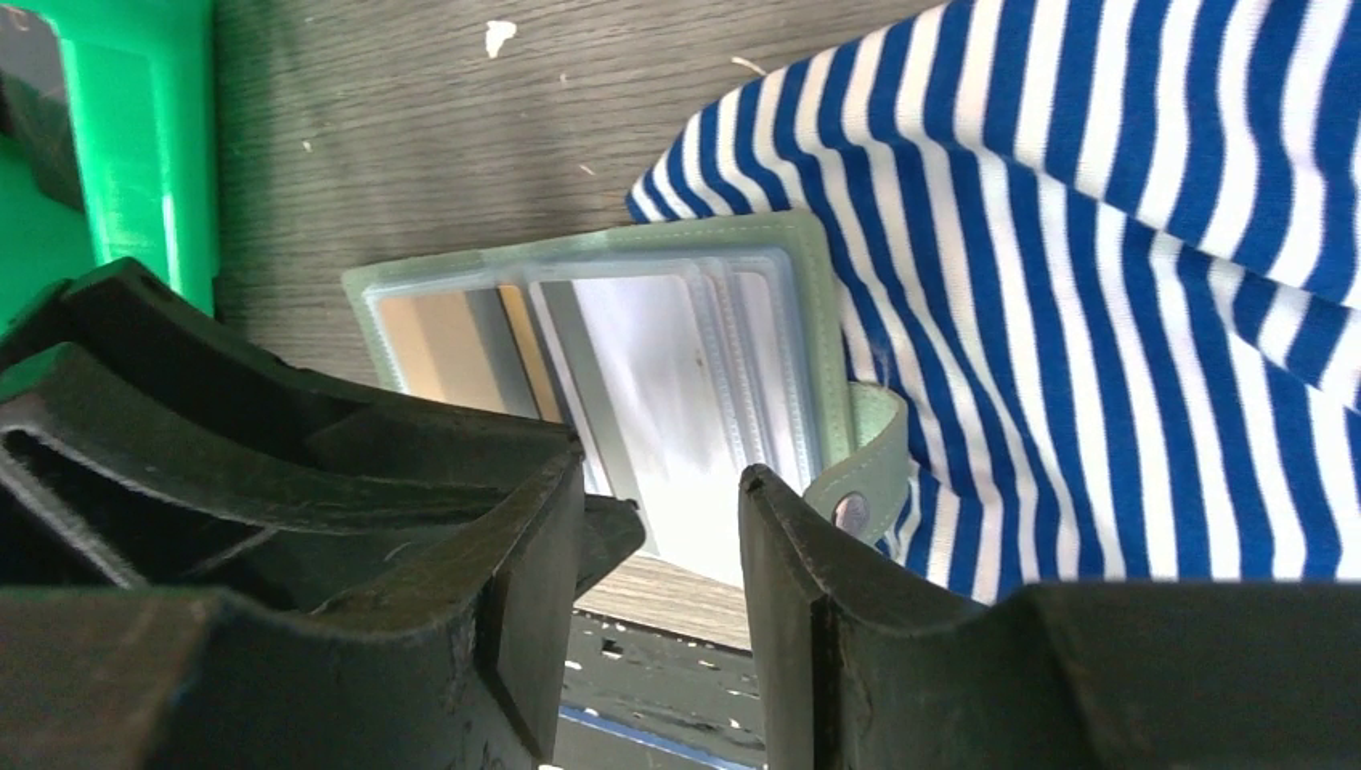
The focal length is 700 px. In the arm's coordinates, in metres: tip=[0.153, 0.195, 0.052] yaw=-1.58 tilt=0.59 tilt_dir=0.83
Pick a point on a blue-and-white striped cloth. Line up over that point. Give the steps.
Blue-and-white striped cloth: at (1069, 167)
Where the gripper would land: (703, 426)
Error right in the picture: about 0.064 m
Error up in the picture: about 0.067 m
Picture right, in the arm's axes = (cos(yaw), sin(yaw)) = (cos(-1.58), sin(-1.58)) = (-0.009, -1.000)
Picture up, in the arm's axes = (-sin(yaw), cos(yaw)) = (1.000, -0.009)
Move = error right * picture right + error up * picture up = 0.064 * (-0.009, -1.000) + 0.067 * (1.000, -0.009) = (0.066, -0.065) m
Goal = tip + move = (0.153, 0.195) + (0.066, -0.065) = (0.219, 0.130) m
Distance to move = sqrt(0.066^2 + (-0.065)^2) = 0.093 m
Lined up before the move (within 0.02 m)? 0.093 >= 0.02, so no
